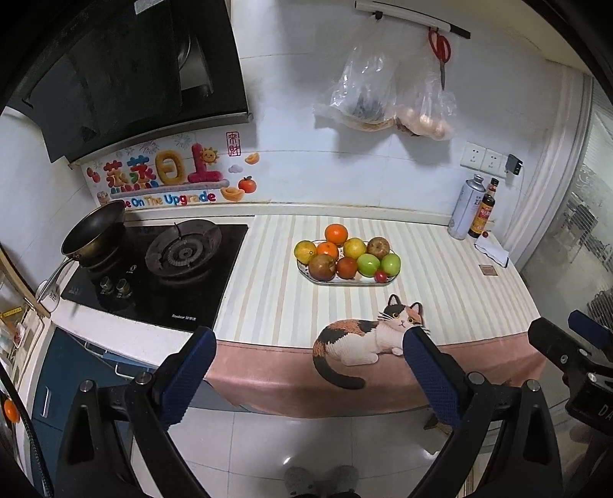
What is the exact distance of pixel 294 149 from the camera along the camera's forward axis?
25.12 inches

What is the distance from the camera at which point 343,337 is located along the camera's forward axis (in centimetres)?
48.2

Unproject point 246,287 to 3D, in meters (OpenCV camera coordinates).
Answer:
(-0.155, 0.068, 0.575)

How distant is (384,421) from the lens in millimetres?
943

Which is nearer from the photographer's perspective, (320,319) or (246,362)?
(246,362)

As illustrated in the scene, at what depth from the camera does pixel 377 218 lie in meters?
0.791

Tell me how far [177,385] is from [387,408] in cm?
58.4

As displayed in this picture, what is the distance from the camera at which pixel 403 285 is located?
23.01 inches

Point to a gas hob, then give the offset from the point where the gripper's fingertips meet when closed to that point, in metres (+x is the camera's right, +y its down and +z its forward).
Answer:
[161,267], offset (-0.416, -0.014, 0.444)

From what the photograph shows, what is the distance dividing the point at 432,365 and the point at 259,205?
0.762 m

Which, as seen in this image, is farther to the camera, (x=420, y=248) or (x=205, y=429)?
(x=205, y=429)

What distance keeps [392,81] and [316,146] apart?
29.3 centimetres

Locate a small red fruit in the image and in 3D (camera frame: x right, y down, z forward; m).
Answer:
[380,276], at (0.174, 0.037, 0.550)

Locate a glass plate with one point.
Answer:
[304,270]

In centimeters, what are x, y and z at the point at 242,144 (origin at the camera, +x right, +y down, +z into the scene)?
(-19.7, -34.8, 62.5)

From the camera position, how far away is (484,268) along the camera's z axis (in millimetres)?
628

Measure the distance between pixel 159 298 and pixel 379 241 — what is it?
1.990 ft

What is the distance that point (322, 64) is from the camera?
448 millimetres

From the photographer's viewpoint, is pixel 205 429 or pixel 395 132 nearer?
pixel 395 132

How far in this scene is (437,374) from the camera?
0.074 metres

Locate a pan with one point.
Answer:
(93,234)
